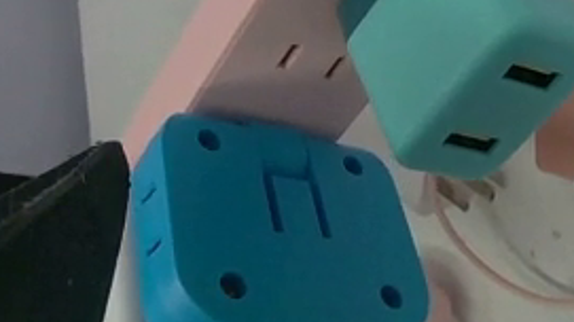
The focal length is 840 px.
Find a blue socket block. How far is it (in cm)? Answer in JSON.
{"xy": [280, 255], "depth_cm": 17.2}
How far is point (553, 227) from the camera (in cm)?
28.7
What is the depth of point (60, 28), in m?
0.695
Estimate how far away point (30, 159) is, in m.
0.714
